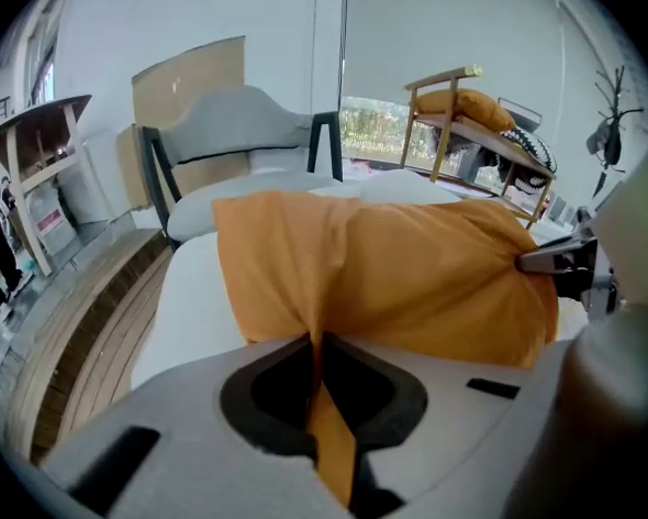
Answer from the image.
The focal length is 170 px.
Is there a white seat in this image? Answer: yes
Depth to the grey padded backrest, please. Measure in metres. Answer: 0.432
